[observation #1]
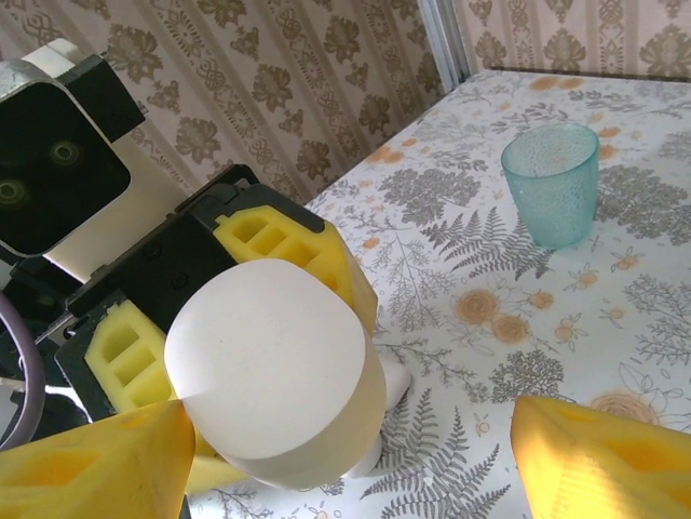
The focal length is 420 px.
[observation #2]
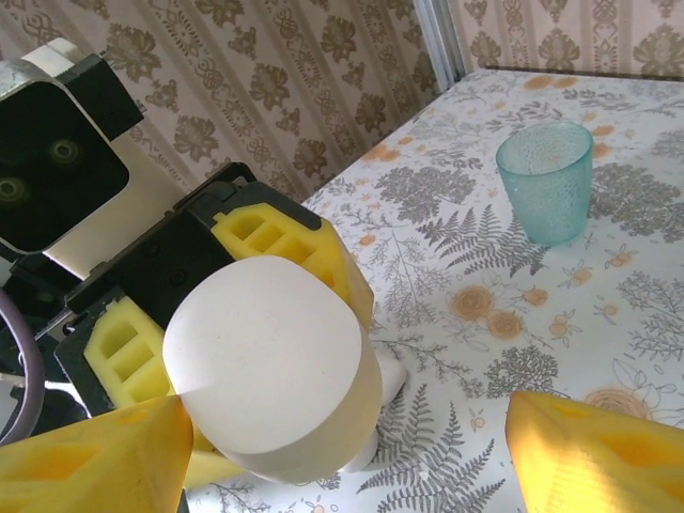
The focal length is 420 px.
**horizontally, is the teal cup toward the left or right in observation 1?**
right

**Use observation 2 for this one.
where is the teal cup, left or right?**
right

